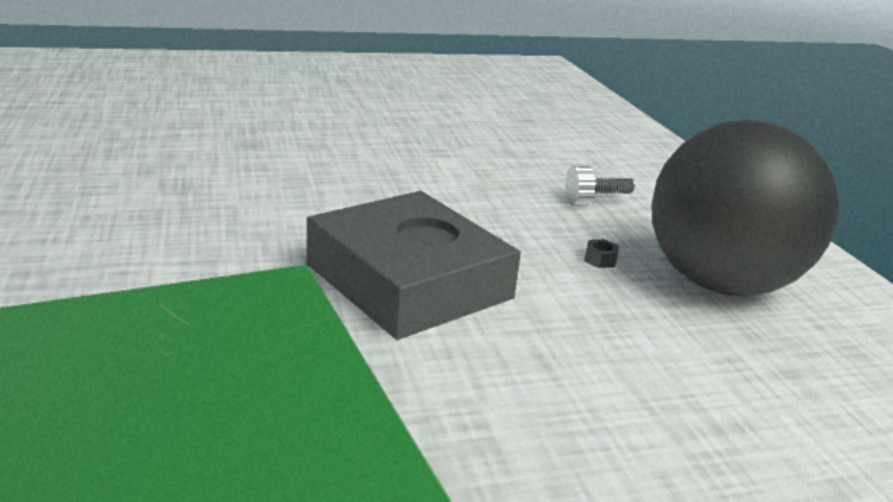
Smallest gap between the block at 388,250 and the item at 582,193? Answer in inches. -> 3
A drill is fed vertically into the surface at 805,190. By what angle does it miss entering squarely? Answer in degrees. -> 53
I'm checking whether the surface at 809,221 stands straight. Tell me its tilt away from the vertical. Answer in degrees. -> 15
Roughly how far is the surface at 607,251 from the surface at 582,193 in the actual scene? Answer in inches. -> 2
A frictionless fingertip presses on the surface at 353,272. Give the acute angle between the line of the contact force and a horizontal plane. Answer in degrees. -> 0
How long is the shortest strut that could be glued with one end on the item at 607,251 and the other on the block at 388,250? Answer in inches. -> 2
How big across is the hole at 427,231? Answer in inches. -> 1
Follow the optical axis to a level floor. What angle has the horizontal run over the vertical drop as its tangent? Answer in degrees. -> 62
